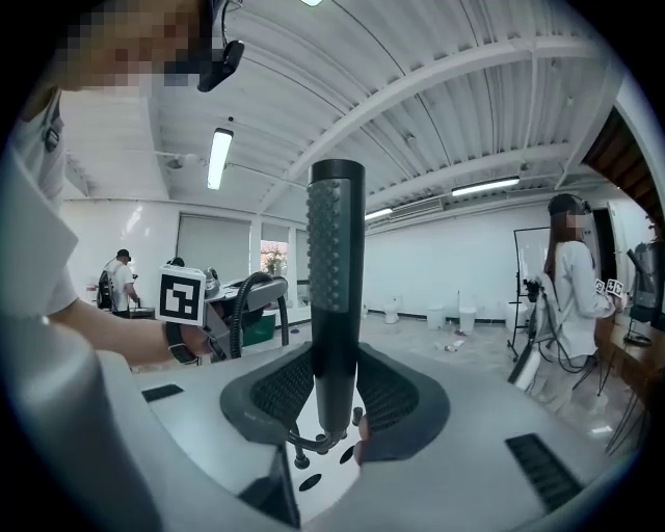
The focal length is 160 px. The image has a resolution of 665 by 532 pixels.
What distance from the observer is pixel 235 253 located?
308.6 centimetres

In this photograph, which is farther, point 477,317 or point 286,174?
point 477,317

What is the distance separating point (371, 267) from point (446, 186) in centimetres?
298.3

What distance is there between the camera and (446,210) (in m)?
3.116

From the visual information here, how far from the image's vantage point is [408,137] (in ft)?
4.907

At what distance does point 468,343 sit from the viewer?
6.564 feet

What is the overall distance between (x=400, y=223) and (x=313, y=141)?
2.908m

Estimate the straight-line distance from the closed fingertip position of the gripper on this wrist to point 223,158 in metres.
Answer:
2.118

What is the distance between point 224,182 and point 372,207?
3122 mm

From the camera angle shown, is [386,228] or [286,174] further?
[386,228]

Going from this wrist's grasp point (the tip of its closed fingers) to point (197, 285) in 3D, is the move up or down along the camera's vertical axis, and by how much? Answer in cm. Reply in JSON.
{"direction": "up", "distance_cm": 3.2}

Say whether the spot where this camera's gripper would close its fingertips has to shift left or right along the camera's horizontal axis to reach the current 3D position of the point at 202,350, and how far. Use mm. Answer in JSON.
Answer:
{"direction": "left", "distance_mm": 201}

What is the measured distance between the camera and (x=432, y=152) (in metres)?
1.698

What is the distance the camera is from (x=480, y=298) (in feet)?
8.872

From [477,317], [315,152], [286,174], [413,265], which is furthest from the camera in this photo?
[413,265]

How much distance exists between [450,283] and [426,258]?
33.32 inches

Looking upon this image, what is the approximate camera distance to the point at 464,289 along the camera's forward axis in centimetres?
296.8

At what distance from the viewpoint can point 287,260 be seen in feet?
12.966

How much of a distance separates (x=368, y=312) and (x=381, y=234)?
2477 millimetres

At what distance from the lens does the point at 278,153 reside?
5.821 ft

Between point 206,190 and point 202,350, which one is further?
point 206,190

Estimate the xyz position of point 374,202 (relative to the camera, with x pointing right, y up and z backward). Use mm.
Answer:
(796, 1364, -3035)

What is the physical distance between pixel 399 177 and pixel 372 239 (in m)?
2.456

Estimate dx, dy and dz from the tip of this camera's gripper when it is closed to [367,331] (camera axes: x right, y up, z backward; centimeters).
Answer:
(69.4, -134.7, -315.1)

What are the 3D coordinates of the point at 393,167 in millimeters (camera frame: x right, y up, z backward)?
(911, 1599, -2160)

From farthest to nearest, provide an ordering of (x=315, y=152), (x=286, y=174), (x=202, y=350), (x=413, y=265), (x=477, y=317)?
(x=413, y=265) → (x=477, y=317) → (x=286, y=174) → (x=315, y=152) → (x=202, y=350)

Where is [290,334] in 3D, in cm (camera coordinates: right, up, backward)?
(-97.3, -140.9, -312.9)
